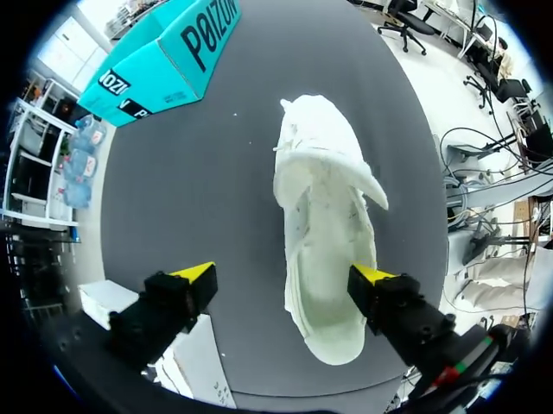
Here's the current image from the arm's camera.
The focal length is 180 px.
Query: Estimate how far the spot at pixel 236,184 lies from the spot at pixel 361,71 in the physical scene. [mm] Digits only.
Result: 315
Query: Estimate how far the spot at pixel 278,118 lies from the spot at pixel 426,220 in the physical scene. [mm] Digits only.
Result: 278
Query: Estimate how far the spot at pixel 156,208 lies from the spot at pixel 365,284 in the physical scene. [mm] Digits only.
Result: 302
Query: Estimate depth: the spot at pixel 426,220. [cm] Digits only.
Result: 21.5
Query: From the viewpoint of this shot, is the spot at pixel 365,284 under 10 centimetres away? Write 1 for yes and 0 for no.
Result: 1
